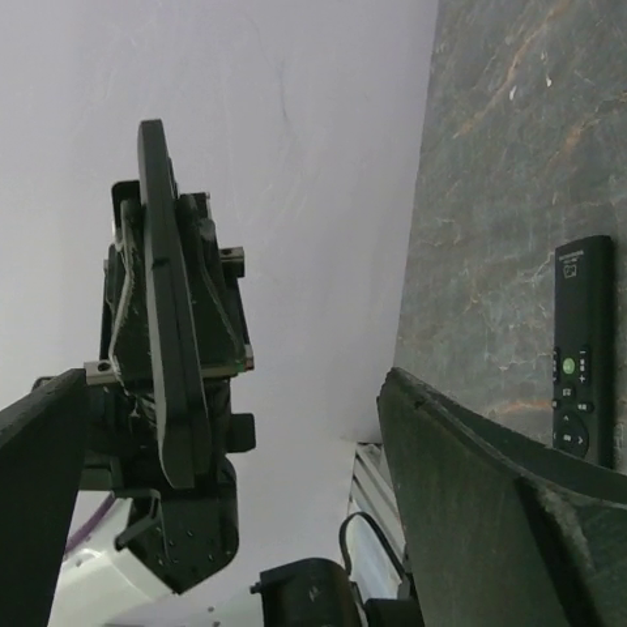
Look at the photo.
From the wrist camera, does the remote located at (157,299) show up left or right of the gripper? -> My answer: left.
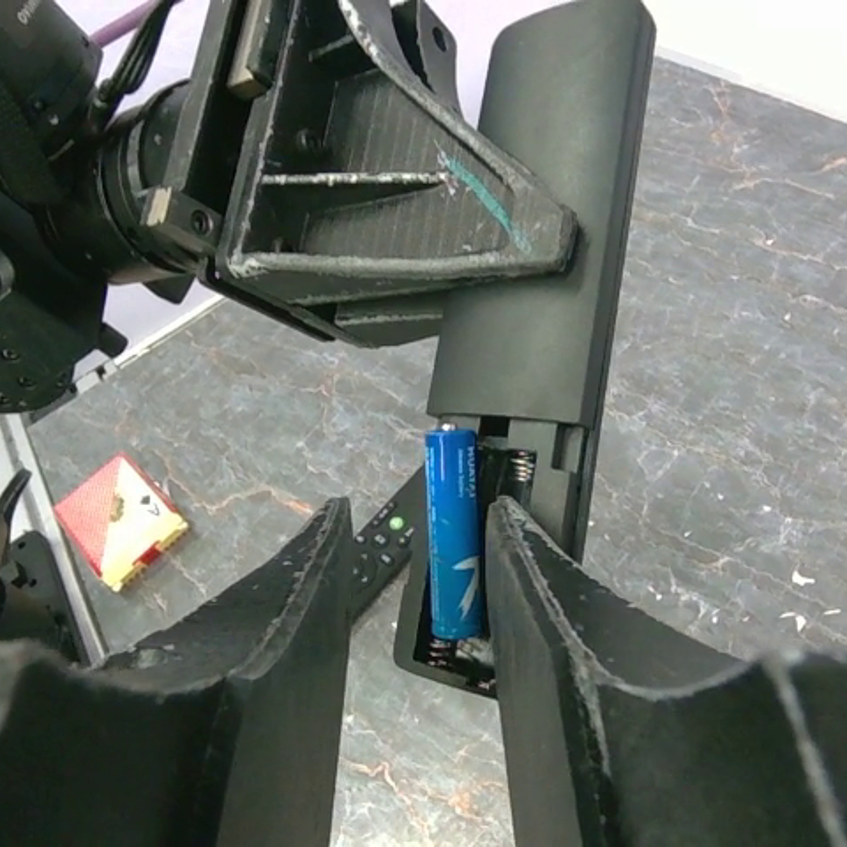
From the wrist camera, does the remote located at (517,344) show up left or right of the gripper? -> My answer: right.
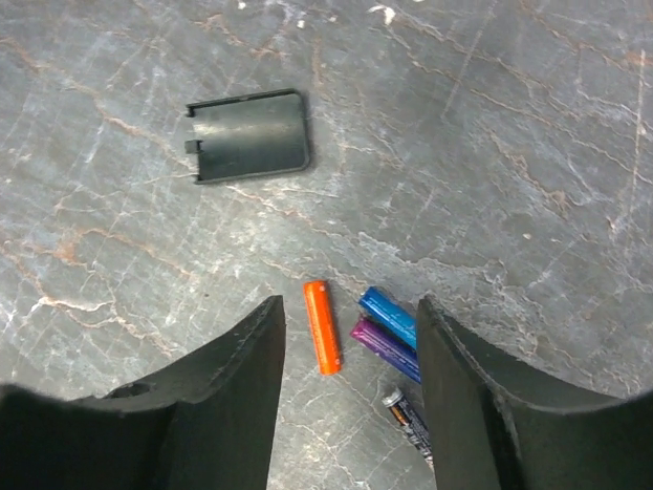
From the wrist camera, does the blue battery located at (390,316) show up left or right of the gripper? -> My answer: right.
